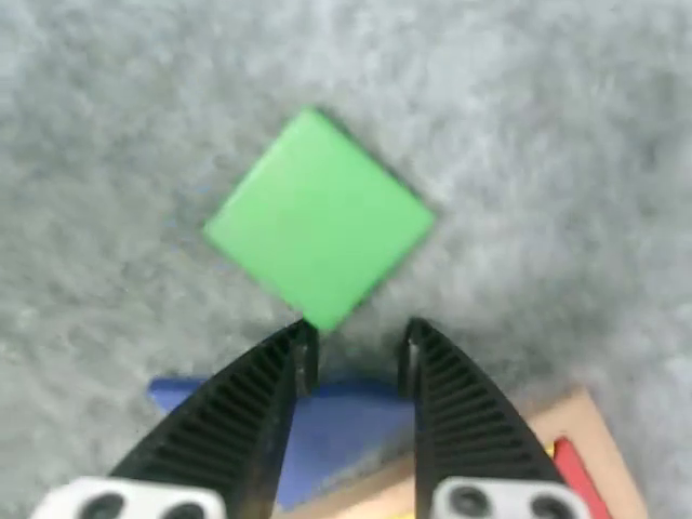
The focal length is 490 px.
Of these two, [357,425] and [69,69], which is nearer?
[69,69]

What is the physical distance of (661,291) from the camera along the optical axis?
11.6 cm

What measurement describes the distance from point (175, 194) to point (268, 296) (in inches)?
1.16

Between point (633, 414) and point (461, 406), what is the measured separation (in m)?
0.062

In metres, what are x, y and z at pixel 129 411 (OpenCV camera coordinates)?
(-0.055, 0.037, 0.119)

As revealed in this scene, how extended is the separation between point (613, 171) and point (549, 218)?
1.6cm

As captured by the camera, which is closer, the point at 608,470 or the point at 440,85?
the point at 440,85

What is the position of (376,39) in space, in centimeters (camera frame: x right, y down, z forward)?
(0.4, -4.2, 9.4)

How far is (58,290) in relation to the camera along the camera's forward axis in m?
0.107

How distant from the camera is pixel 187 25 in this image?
0.301 feet

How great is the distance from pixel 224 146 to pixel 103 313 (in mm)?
47

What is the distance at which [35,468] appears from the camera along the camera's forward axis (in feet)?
0.401

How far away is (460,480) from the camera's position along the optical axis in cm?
7.5

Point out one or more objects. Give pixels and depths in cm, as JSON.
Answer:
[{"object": "green square", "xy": [319, 216], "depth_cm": 9.7}]

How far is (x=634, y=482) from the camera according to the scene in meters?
0.134

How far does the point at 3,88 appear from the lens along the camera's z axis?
0.093m

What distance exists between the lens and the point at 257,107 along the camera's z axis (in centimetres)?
9.7

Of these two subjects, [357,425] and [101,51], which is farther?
[357,425]
